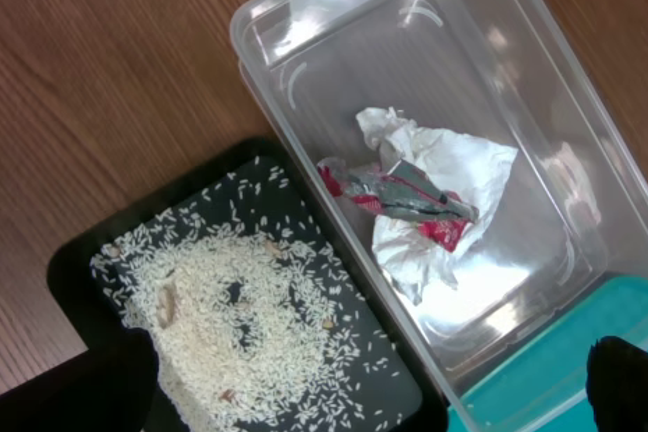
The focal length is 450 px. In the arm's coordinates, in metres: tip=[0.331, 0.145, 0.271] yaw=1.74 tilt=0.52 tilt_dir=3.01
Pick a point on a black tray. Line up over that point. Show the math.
Black tray: pixel (77, 290)
Spot straight below the gripper: (317, 250)
Gap right in the picture ≈ -0.179 m
Gap up in the picture ≈ -0.029 m
Picture right, in the arm's axes = (cos(yaw), sin(yaw)) = (cos(1.74), sin(1.74)) = (-0.168, 0.986)
Picture up, in the arm's axes = (-sin(yaw), cos(yaw)) = (-0.986, -0.168)
Move = gap right × picture right + gap up × picture up = -0.179 × (-0.168, 0.986) + (-0.029) × (-0.986, -0.168) = (0.059, -0.172) m
Goal = tip + move = (0.331, 0.145) + (0.059, -0.172) = (0.390, -0.027) m
Length of the move = √(0.059² + (-0.172)²) = 0.182 m
Already lined up (within 0.02 m)? 0.182 ≥ 0.02, so no
